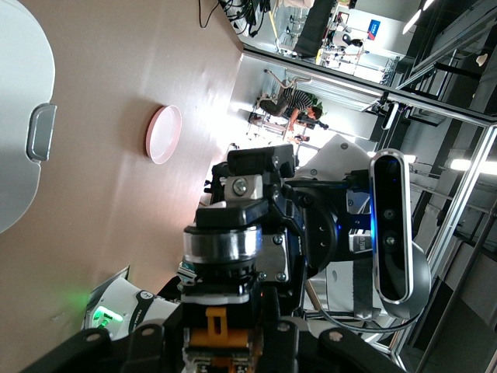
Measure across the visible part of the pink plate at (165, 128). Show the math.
Physical span ≈ 18.0 cm
Opposite edges: (156, 163), (170, 106)
Apparent span = sqrt((170 - 156)^2 + (163 - 106)^2) = 59 px
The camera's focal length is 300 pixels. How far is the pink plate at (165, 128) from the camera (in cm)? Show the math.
Depth = focal length * physical span / apparent span = 300 * 18.0 / 59 = 91.5 cm
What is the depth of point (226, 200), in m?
0.147
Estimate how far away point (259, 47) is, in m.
1.533
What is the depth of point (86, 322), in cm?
84.4
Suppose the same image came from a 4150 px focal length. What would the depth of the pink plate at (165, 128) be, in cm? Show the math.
Depth = focal length * physical span / apparent span = 4150 * 18.0 / 59 = 1266.1 cm
